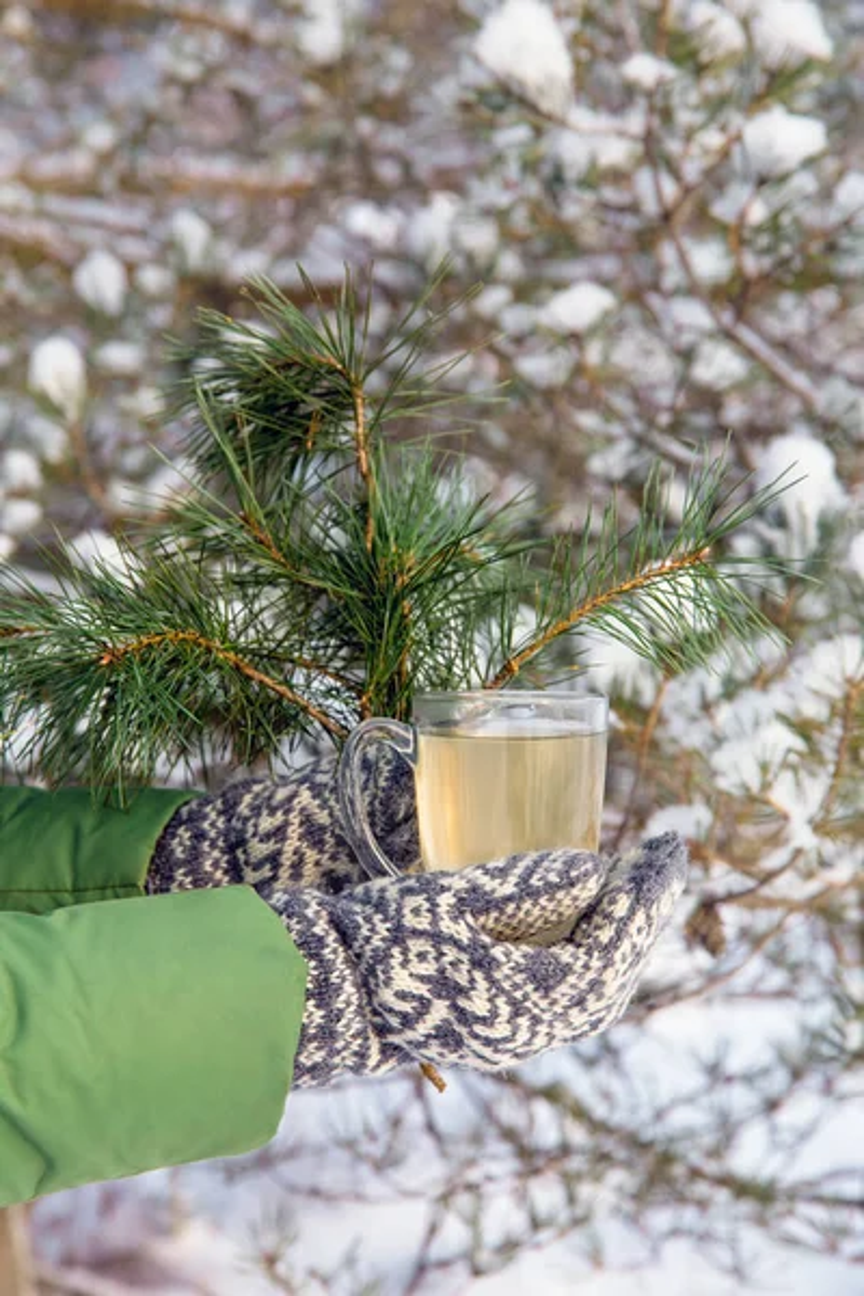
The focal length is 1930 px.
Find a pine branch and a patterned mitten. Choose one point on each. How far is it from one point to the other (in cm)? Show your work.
Pine branch: pixel (659, 579), depth ≈ 87.7 cm
Patterned mitten: pixel (476, 960), depth ≈ 79.5 cm
Gap in the image plane ≈ 18.1 cm
Depth gap = 87.7 − 79.5 = 8.2 cm
Straight-line distance = √(gap in the image plane² + depth gap²) = √(18.1² + 8.2²) = 19.9 cm
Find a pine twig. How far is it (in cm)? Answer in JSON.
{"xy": [227, 659], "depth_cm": 88.6}
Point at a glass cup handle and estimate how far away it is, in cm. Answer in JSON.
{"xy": [355, 789], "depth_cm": 87.5}
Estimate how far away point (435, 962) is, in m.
0.800
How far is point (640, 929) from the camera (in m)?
0.818
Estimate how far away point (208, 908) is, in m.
0.818
